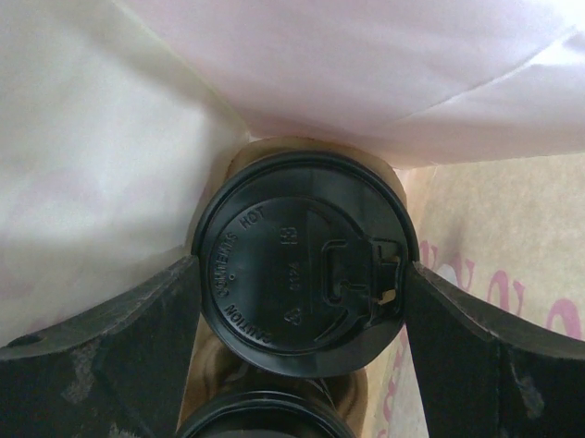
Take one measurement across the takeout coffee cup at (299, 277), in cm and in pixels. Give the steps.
Real size: about 8.3 cm
Edge pixels: (279, 373), (326, 148)
Size in the image = sqrt((326 - 279)^2 + (373 - 148)^2) = 230 px
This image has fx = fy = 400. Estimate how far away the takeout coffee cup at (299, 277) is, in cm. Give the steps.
Distance = focal length * real size / size in the image = 400 * 8.3 / 230 = 14.4 cm
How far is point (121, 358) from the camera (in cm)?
8.3
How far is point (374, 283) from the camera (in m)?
0.142
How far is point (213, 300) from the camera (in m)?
0.144
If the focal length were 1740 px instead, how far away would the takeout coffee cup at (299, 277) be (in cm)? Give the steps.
Distance = focal length * real size / size in the image = 1740 * 8.3 / 230 = 62.8 cm
